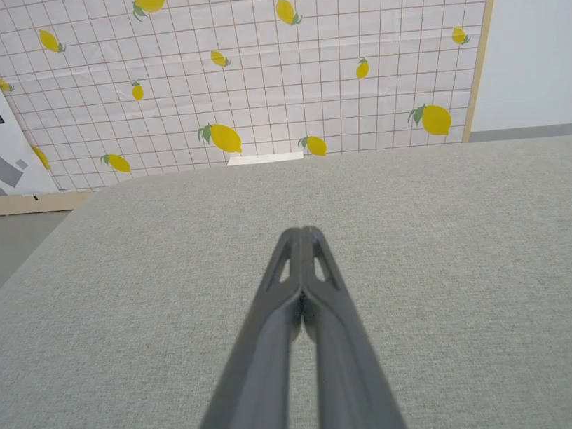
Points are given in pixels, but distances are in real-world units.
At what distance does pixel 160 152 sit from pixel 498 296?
3.075 feet

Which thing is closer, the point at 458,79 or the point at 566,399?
the point at 566,399

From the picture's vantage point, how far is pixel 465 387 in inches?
7.66

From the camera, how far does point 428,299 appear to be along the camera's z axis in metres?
0.243

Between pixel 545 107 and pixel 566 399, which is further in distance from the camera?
pixel 545 107

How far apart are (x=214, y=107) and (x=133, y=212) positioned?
1.896ft

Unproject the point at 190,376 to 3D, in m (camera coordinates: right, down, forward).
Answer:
(-0.063, 0.107, 0.224)

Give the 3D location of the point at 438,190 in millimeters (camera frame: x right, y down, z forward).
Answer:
(159, -26, 355)

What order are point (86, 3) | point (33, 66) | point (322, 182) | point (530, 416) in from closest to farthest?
1. point (530, 416)
2. point (322, 182)
3. point (86, 3)
4. point (33, 66)

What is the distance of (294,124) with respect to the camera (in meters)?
0.935

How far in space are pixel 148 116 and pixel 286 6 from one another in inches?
17.83

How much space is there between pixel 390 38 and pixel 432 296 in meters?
0.757

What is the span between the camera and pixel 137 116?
92.4 centimetres

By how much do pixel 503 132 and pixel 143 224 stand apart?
1174mm

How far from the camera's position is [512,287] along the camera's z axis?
0.796 ft

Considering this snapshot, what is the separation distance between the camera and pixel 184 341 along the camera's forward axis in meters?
0.245

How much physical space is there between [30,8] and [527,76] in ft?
4.466

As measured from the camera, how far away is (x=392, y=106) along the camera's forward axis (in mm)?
904

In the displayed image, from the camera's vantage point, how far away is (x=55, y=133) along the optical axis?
95.3 centimetres

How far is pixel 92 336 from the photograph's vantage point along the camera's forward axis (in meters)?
0.261

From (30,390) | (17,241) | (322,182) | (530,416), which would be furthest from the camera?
(17,241)

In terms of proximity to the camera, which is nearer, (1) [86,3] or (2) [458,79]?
(1) [86,3]

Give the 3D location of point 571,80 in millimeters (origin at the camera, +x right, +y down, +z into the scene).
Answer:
(888, -416, 1021)
